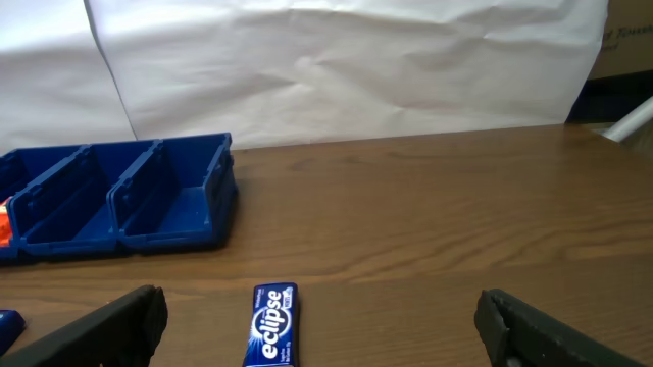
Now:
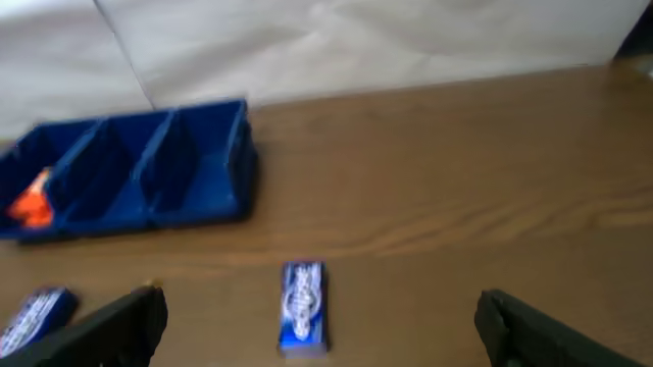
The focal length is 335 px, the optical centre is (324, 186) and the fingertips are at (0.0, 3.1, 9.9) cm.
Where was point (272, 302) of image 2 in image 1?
[241, 327]
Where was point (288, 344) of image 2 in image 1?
[253, 365]
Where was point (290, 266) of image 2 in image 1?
[261, 288]
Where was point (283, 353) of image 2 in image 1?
out of view
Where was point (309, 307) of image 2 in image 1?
[279, 328]
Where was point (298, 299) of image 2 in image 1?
[268, 320]
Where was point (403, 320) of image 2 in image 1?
[377, 345]
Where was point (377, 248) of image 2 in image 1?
[351, 275]
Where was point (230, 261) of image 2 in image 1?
[200, 287]
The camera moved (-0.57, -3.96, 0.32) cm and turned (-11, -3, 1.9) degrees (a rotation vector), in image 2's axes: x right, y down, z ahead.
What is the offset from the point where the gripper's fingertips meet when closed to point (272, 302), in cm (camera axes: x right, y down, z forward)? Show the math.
Same point in image 1: (241, 327)
Lens distortion: small
Corrected for the turn = (241, 327) rotated by (11, 3, -1.9) degrees = (267, 257)
Parallax in y = 257 - 302 = -45 px
Pixels from centre = 257 - 186 = 71 px
Depth = (focal length × move down - pixels from centre × move ahead) / parallax = (335 × (-3.96) - 71 × 0.32) / (-45) = (-1326.6 - 22.72) / (-45) = -1349.32 / (-45) = 30.0 cm
Right of the camera = (x - centre x) × depth / focal length = (272 - 324) × 30.0 / 335 = -4.7 cm
Down from the camera = (y - centre y) × depth / focal length = (302 - 186) × 30.0 / 335 = 10.4 cm
Offset = (right, down, depth) - fingertips = (-4.7, 10.4, 30.0) - (0.0, 3.1, 9.9) = (-4.7, 7.3, 20.1) cm
Between the fingers? no
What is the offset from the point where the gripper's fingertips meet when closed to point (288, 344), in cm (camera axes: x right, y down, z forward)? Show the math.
Same point in image 1: (253, 365)
Lens distortion: small
Corrected for the turn = (253, 365) rotated by (11, 3, -1.9) degrees = (280, 290)
Parallax in y = 290 - 344 = -54 px
Pixels from centre = 290 - 186 = 104 px
Depth = (focal length × move down - pixels from centre × move ahead) / parallax = (335 × (-3.96) - 104 × 0.32) / (-54) = (-1326.6 - 33.28) / (-54) = -1359.88 / (-54) = 25.2 cm
Right of the camera = (x - centre x) × depth / focal length = (288 - 324) × 25.2 / 335 = -2.7 cm
Down from the camera = (y - centre y) × depth / focal length = (344 - 186) × 25.2 / 335 = 11.9 cm
Offset = (right, down, depth) - fingertips = (-2.7, 11.9, 25.2) - (0.0, 3.1, 9.9) = (-2.7, 8.8, 15.3) cm
Between the fingers? no
